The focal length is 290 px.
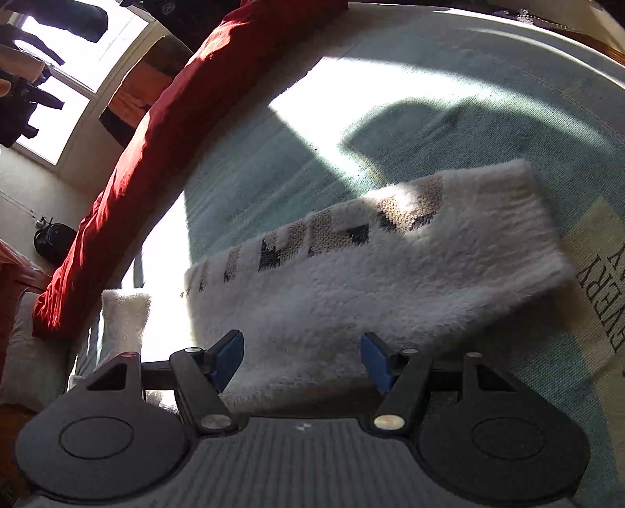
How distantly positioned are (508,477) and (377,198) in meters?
0.207

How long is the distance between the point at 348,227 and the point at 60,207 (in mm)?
2604

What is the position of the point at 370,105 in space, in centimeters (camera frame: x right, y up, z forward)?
(6.6, 16.7, 29.6)

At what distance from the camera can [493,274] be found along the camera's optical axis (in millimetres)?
152

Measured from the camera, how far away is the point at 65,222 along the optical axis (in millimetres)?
1712

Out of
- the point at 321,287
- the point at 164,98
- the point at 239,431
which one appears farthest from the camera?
the point at 164,98

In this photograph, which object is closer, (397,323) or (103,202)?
(397,323)

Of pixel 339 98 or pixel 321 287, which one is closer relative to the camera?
pixel 321 287

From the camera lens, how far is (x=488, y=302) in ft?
0.481

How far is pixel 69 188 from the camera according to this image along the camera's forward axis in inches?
75.69

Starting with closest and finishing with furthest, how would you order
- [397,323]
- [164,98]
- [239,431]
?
1. [239,431]
2. [397,323]
3. [164,98]

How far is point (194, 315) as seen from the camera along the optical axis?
0.295m

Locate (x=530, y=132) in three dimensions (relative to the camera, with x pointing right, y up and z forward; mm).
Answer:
(170, 97, 167)

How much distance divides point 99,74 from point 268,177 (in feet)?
7.765

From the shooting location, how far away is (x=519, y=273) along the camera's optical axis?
142 millimetres

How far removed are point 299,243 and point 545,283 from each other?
0.610 feet

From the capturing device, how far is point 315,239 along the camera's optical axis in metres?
0.235

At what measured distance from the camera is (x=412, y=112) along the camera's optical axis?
25.2cm

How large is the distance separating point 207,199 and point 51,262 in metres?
1.855

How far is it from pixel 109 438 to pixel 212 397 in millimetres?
29

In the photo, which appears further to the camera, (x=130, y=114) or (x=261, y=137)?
(x=130, y=114)

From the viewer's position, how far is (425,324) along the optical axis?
0.161 m

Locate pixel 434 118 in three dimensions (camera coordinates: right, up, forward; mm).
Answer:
(111, 124, 232)
